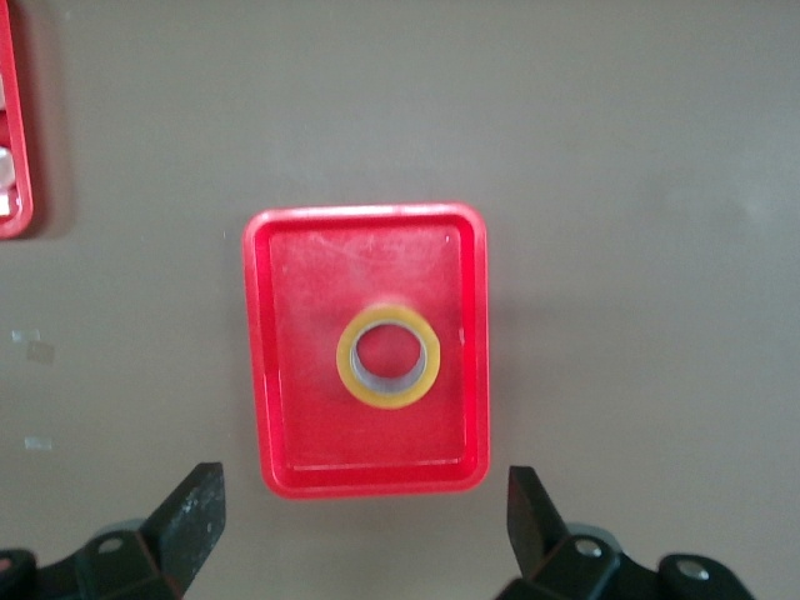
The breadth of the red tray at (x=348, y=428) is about 0.26 m.
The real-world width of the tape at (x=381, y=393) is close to 0.11 m.
